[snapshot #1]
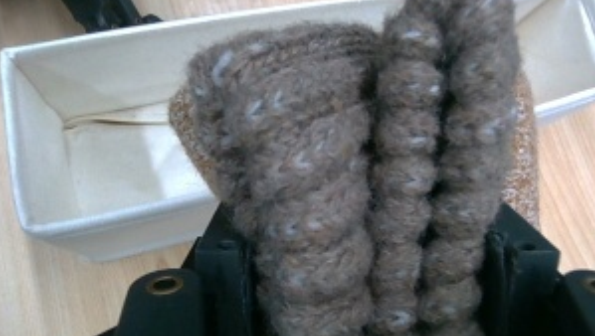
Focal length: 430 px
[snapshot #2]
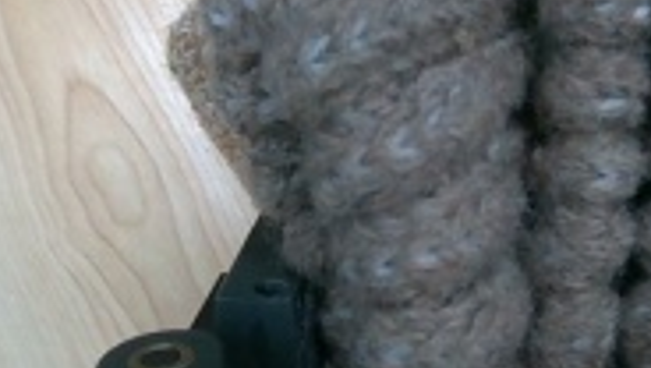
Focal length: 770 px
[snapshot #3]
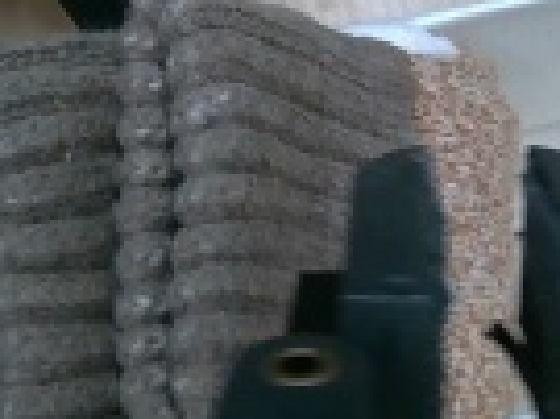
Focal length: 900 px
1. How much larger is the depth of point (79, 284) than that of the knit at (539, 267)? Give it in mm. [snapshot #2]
Something like 144 millimetres.
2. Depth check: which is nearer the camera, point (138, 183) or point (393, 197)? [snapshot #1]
Closer: point (393, 197)
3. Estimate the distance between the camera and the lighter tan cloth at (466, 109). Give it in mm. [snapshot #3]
Its depth is about 198 millimetres.
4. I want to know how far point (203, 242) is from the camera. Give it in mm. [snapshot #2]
Close to 221 millimetres.
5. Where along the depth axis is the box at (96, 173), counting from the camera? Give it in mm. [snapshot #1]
The depth is 303 millimetres.
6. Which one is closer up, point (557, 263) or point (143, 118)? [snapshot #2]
Point (557, 263) is closer to the camera.
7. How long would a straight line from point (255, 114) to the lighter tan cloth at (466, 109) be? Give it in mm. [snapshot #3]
Straight line: 65 millimetres.
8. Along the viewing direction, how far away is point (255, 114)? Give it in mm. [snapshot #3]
152 millimetres.
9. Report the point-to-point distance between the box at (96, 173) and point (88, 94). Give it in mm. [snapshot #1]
~55 millimetres
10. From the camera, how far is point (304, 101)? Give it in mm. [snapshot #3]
Around 165 millimetres.
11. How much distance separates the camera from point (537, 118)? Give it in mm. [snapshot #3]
Around 302 millimetres.
